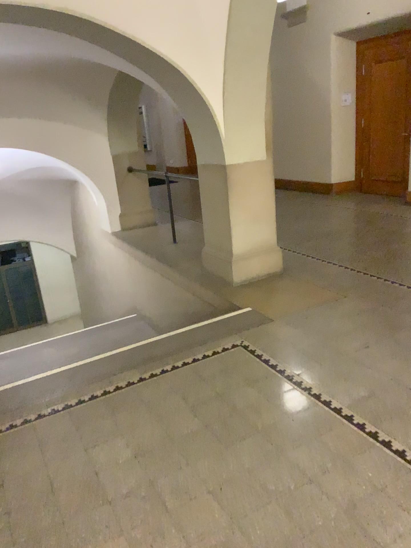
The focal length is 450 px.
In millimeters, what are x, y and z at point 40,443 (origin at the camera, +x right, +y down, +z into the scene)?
(-876, 936, 2428)

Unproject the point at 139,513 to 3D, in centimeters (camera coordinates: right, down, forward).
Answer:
(-27, 103, 191)

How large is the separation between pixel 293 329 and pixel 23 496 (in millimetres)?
2072

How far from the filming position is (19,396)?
284 centimetres

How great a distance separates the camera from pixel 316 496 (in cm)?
191

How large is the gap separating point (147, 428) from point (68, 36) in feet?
10.2

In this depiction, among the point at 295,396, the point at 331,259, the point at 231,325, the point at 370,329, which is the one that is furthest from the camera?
the point at 331,259

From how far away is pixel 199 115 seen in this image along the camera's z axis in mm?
4012

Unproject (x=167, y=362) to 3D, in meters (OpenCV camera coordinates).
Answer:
(-0.26, 0.64, 3.10)

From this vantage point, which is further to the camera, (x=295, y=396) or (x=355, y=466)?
(x=295, y=396)

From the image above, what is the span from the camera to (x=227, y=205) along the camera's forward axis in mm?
4211

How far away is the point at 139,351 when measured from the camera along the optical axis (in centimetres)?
332

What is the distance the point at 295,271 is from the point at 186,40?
2.33m

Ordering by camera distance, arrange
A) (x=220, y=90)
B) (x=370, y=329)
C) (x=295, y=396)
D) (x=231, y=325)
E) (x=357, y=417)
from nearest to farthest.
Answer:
(x=357, y=417) < (x=295, y=396) < (x=370, y=329) < (x=231, y=325) < (x=220, y=90)

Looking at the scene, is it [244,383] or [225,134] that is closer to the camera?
[244,383]

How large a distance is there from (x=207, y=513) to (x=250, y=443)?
1.53 ft

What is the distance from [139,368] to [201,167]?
85.7 inches

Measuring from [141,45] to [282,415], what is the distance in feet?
9.28

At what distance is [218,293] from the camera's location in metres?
4.35

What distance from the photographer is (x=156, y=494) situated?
2002 mm

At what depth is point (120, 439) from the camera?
2.39 metres

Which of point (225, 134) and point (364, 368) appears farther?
point (225, 134)

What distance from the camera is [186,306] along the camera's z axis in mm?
4844
